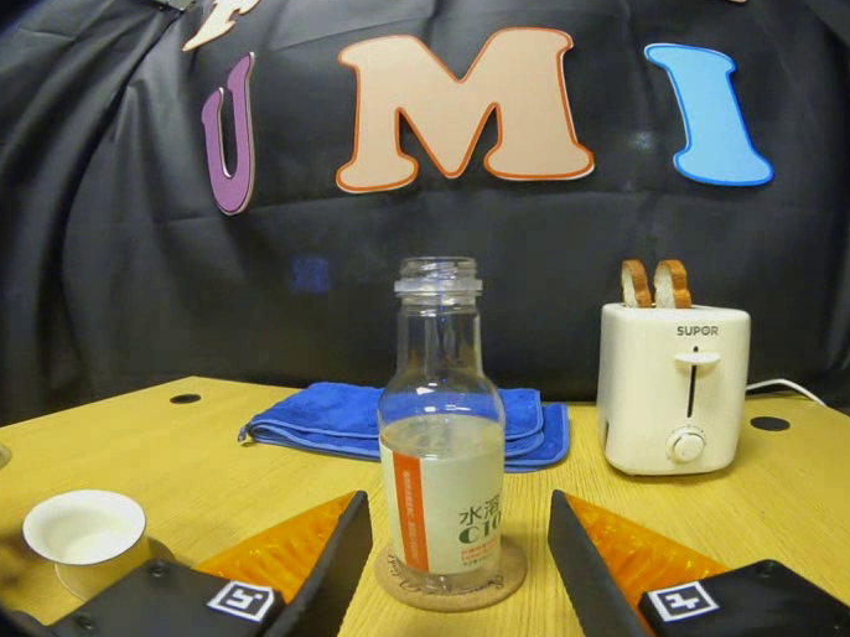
Q: With respect to the picture, does the round coaster near (414, 596) head down or up to reach the bottle near (442, 410)?
A: up
Q: At a 10 centimeters opening, is the bottle near (442, 410) too wide for the gripper fingers? (yes/no)
A: no
